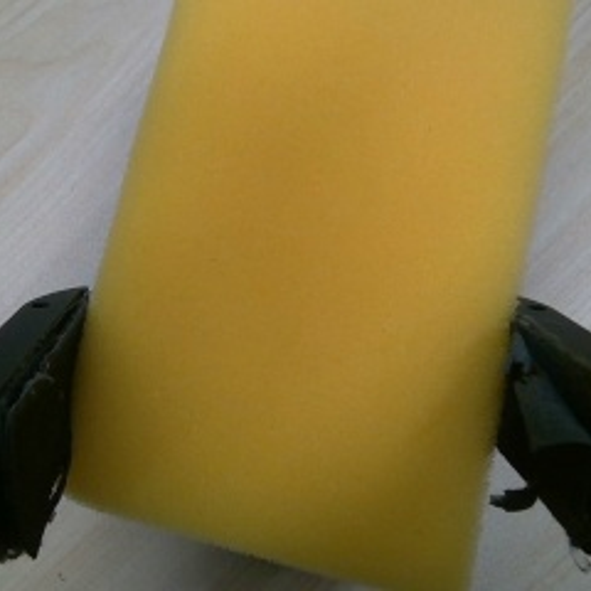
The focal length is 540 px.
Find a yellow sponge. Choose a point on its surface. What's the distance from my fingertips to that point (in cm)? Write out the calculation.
Where the fingertips would meet: pixel (277, 331), depth: about 11.4 cm
Yellow sponge: pixel (294, 350), depth: about 8.1 cm
Ahead = object depth - fingertip depth = 8.1 - 11.4 = -3.3 cm
Right of the fingertips: about 0.0 cm
Down from the fingertips: about 0.1 cm
Straight-line distance = sqrt(ahead^2 + right^2 + down^2) = sqrt((-3.3)^2 + 0.0^2 + 0.1^2) = 3.3 cm
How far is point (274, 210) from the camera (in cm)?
8.4
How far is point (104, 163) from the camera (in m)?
0.152
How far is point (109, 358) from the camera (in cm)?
8.6
